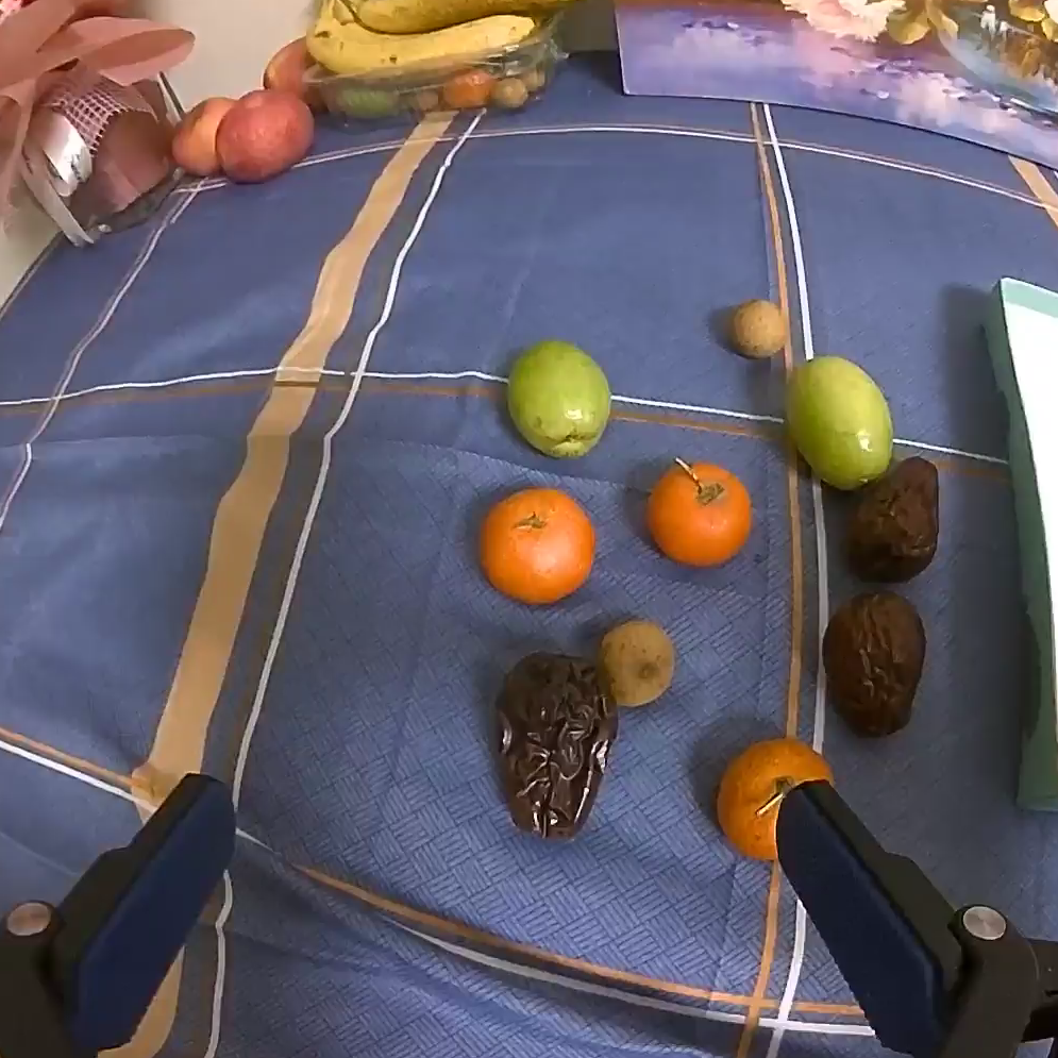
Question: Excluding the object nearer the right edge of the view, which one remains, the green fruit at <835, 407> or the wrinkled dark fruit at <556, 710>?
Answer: the wrinkled dark fruit

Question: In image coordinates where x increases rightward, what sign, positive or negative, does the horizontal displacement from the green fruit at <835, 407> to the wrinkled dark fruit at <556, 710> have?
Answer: negative

